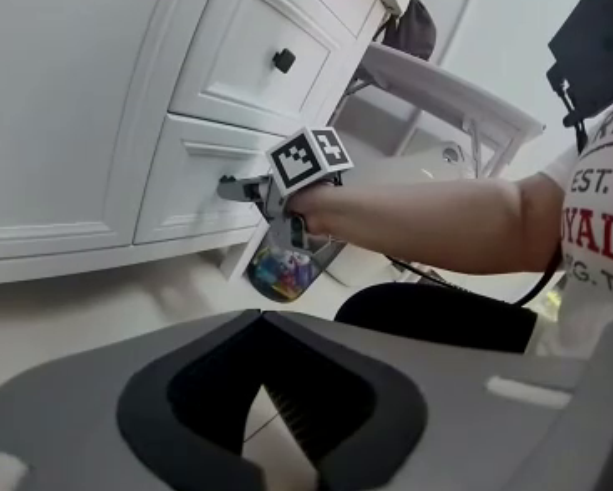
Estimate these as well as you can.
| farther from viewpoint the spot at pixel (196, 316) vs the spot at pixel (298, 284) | the spot at pixel (298, 284) |
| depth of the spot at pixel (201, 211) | 16 inches |
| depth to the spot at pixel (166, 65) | 8 inches |
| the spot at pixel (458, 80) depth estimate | 21 inches |
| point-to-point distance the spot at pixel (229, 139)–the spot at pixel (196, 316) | 17 inches |
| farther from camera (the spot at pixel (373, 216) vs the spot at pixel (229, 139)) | the spot at pixel (229, 139) |
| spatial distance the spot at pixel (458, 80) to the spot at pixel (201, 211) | 28 inches |
